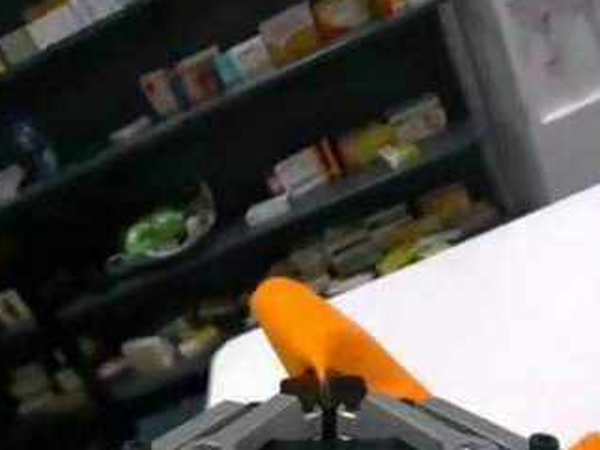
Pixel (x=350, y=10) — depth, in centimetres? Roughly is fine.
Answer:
Roughly 170 cm.
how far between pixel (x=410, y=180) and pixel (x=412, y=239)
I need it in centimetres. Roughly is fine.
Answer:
~19 cm
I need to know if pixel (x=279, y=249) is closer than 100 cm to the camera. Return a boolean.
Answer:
False
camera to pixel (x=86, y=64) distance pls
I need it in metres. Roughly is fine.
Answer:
1.82 m from the camera.
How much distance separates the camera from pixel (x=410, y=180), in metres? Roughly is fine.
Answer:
Its depth is about 1.94 m.
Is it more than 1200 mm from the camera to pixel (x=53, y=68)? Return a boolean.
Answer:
True
